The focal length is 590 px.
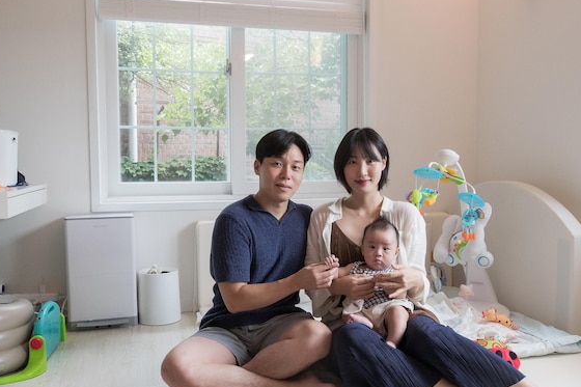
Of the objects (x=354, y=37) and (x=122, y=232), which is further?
(x=354, y=37)

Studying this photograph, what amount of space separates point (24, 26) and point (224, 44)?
1.01m

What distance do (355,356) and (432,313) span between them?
329 millimetres

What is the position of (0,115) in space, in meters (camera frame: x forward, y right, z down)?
(2.99, -1.42, -0.38)

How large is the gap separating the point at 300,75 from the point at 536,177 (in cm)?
144

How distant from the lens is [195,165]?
11.1 ft

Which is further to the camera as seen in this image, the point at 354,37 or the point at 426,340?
the point at 354,37

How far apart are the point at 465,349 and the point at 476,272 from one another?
1.25 m

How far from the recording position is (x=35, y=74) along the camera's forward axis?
9.85 ft

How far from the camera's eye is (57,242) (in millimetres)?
3051

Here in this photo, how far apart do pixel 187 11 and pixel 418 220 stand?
183 cm

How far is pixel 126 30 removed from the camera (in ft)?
10.6

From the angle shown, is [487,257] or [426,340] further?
[487,257]

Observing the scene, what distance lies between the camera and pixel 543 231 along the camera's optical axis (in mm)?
2666

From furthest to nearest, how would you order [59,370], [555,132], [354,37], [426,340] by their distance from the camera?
[354,37], [555,132], [59,370], [426,340]

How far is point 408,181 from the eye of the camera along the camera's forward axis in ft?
11.5

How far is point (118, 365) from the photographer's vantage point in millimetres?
2419

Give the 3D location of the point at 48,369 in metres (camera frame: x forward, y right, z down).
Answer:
(2.39, -0.96, 0.70)

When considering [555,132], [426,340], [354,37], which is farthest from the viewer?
[354,37]

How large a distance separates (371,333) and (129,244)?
60.0 inches

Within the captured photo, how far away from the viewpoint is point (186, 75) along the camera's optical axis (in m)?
3.33

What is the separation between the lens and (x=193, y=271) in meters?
3.24

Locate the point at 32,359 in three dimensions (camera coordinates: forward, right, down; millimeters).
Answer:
(2349, -1002, 647)
